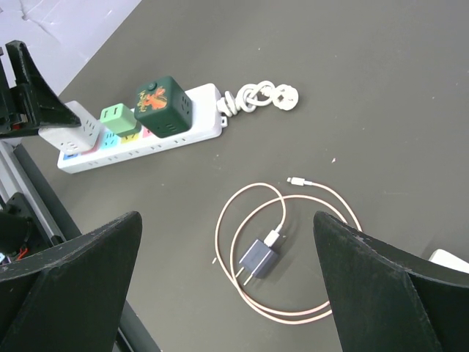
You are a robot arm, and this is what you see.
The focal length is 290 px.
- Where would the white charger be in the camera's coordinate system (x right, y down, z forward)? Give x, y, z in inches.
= (-10.0, -2.3, 17.4)
